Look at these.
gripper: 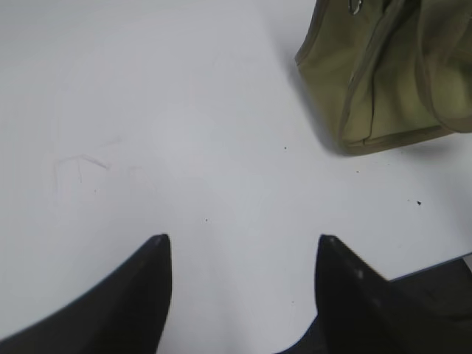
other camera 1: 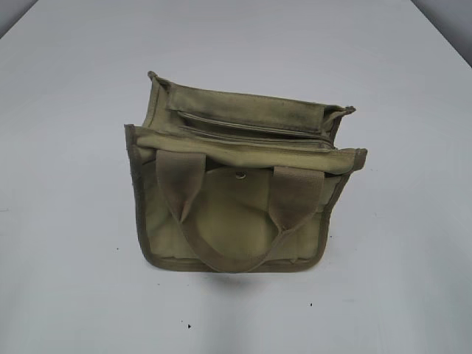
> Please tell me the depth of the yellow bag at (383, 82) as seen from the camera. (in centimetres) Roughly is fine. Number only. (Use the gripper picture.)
34
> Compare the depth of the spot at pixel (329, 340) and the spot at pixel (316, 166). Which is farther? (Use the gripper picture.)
spot at pixel (316, 166)
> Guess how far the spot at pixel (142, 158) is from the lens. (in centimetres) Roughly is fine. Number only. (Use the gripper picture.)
40
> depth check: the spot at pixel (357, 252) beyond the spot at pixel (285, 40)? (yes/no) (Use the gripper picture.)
no
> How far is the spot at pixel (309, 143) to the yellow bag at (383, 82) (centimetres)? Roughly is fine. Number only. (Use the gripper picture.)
11
